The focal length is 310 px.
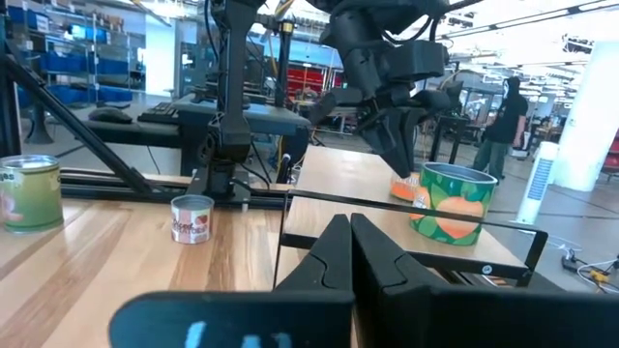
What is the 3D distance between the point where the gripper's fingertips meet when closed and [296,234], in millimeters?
140

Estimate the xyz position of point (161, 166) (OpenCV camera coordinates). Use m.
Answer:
(-0.519, -0.029, 1.061)

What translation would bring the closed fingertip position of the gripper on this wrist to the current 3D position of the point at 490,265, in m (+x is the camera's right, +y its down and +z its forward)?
(0.132, 0.053, 0.137)

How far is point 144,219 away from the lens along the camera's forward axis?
0.54 meters

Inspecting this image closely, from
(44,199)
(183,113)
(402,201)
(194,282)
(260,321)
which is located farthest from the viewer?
(183,113)

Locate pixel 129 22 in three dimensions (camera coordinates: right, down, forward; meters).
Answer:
(-2.393, -1.993, 4.013)

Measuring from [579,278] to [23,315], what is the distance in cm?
315.7

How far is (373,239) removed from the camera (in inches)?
3.24

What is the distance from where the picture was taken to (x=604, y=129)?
4088 mm

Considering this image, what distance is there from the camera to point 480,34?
15.039 ft

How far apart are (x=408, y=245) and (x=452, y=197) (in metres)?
0.05

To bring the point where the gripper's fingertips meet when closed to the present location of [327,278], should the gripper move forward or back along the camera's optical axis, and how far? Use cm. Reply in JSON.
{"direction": "back", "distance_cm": 4.8}

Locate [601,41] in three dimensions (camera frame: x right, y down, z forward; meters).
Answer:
(3.761, -1.750, 4.012)

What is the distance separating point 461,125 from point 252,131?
401.9 centimetres

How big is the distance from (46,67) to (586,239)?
21.072 feet

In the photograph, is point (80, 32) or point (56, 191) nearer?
point (56, 191)

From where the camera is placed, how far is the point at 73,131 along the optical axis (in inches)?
21.57

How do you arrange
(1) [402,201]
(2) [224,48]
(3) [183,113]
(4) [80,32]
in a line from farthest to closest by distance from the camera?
(4) [80,32] → (3) [183,113] → (2) [224,48] → (1) [402,201]

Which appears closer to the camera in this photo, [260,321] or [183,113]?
[260,321]

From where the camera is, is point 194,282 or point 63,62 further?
point 63,62

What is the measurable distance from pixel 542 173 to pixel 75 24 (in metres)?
5.72

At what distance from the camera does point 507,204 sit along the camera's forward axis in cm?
377.3

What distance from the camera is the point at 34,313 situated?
0.31 m

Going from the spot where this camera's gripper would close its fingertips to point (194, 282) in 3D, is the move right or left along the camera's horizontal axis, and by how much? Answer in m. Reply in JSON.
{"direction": "left", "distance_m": 0.162}

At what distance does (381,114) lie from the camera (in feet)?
1.12

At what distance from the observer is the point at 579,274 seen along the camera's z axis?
7.895 ft

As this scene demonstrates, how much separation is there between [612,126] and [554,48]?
4.183 feet
